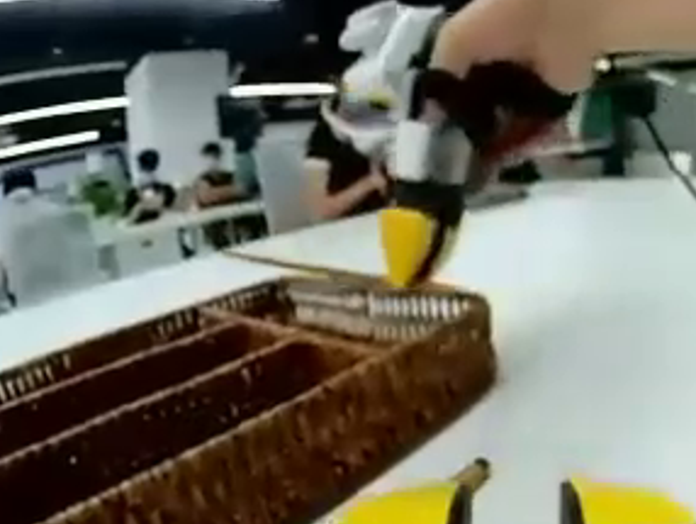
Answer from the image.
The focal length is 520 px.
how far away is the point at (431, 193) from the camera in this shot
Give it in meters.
0.288 m
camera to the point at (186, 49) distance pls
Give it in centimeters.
398.5 cm
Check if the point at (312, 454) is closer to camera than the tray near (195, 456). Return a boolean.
false
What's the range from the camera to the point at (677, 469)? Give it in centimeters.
17.5 cm
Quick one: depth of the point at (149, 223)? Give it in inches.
100.9 in
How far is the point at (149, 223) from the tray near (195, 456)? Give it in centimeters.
259.8 cm
